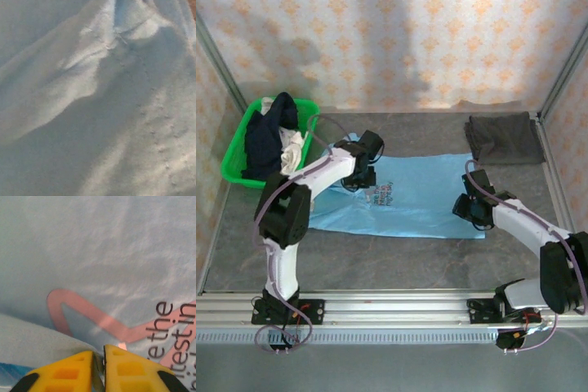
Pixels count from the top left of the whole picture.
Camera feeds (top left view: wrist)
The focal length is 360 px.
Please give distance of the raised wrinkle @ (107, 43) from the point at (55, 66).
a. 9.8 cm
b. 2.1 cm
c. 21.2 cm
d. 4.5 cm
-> b
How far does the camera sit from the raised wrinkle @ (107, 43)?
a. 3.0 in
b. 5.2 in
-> b
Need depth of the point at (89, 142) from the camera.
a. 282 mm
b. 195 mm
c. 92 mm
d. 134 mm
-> d
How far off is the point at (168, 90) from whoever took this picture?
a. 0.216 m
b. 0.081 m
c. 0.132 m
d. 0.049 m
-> c
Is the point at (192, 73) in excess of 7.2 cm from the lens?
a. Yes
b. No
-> a
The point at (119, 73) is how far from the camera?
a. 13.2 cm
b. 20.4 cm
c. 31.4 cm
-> a
